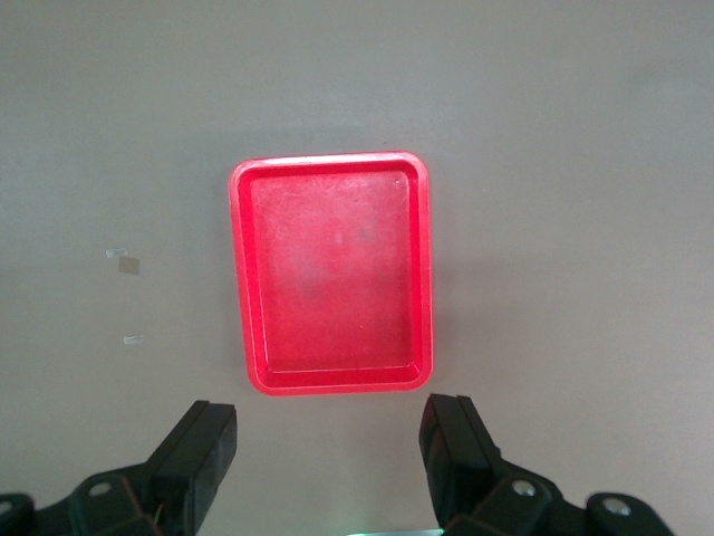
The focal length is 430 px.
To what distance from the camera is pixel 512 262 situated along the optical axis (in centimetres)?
60.9

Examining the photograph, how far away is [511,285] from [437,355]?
147mm

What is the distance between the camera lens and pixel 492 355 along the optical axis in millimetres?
635

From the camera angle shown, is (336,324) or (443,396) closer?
(443,396)

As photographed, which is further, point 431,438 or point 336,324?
point 336,324

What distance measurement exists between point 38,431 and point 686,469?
1.011m

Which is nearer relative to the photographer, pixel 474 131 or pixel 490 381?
pixel 474 131

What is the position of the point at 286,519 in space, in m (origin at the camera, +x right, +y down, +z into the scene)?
(-0.119, 0.403, 0.692)

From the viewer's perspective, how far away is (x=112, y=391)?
65.5cm

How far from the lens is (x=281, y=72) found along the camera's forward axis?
56.8 centimetres

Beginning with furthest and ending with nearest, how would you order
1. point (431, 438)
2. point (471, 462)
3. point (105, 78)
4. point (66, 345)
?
point (66, 345) → point (105, 78) → point (431, 438) → point (471, 462)

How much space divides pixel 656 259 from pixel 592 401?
0.746 feet

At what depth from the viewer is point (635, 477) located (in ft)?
2.192

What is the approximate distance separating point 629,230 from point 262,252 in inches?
20.29

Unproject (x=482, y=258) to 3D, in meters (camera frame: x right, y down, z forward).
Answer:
(0.173, -0.016, 0.609)

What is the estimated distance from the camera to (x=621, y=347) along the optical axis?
2.066ft

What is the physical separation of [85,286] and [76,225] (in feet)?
0.293

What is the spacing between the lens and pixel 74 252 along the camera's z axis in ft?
2.021

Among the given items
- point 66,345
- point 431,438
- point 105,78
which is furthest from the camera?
point 66,345

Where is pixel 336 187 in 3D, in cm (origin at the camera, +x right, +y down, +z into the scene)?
(-3.2, -11.3, 59.3)

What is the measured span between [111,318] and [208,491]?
56.8 cm

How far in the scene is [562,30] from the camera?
1.816ft

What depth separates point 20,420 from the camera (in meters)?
0.665
